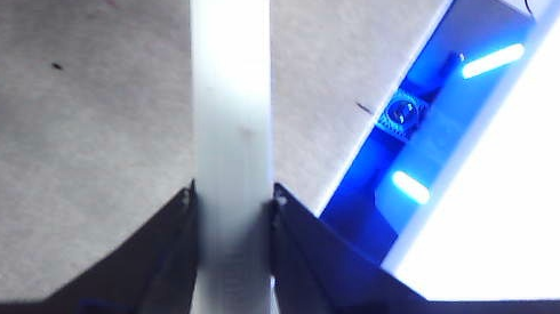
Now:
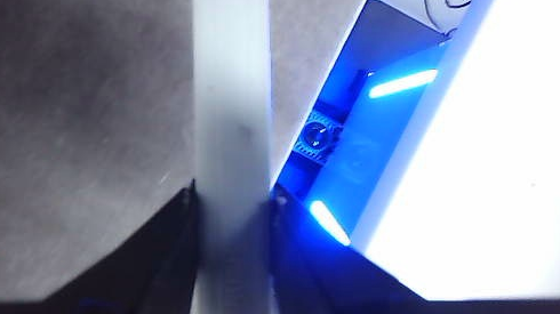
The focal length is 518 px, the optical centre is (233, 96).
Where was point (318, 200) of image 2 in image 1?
[400, 172]
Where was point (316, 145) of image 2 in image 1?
[402, 122]
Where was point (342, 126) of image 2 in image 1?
[428, 105]
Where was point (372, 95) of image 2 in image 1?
[462, 76]
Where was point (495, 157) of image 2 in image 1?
out of view
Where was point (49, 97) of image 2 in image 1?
out of view
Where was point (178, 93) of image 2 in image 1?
out of view
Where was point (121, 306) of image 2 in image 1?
on the gripper
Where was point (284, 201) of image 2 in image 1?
on the gripper
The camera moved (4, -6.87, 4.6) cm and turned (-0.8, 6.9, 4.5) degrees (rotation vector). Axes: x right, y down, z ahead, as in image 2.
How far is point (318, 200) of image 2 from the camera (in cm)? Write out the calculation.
Same point in image 1: (400, 172)
Lens distortion: small
With the camera's turn undone = (400, 172) rotated by (0.8, -6.9, -4.5) degrees = (338, 152)
Disparity in y = 152 − 200 = -48 px
Pixels from centre = 152 − 96 = 56 px
Depth = (focal length × move down − pixels from centre × move ahead) / disparity = (518 × (-6.87) − 56 × 4.6) / (-48) = (-3558.66 − 257.6) / (-48) = -3816.26 / (-48) = 79.5 cm
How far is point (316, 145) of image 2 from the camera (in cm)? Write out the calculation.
Same point in image 1: (402, 122)
Lens distortion: small
With the camera's turn undone = (402, 122) rotated by (0.8, -6.9, -4.5) degrees = (336, 104)
Disparity in y = 104 − 145 = -41 px
Pixels from centre = 104 − 96 = 8 px
Depth = (focal length × move down − pixels from centre × move ahead) / disparity = (518 × (-6.87) − 8 × 4.6) / (-41) = (-3558.66 − 36.8) / (-41) = -3595.46 / (-41) = 87.7 cm
